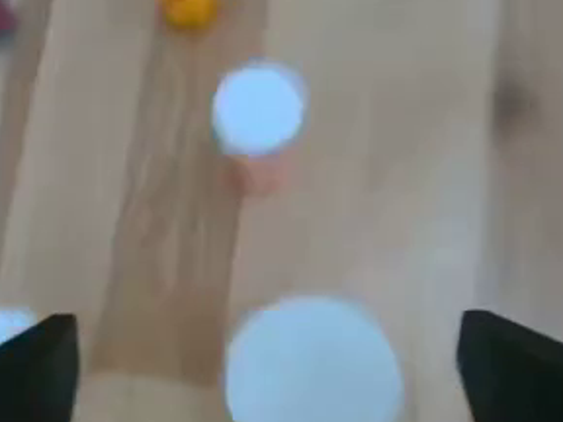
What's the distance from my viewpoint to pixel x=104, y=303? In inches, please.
9.1

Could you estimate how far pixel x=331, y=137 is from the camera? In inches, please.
9.9

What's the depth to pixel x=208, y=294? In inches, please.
9.3

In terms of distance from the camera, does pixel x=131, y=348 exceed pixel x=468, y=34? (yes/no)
No.

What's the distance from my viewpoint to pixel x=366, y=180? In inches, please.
9.8

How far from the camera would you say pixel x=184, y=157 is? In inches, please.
9.7

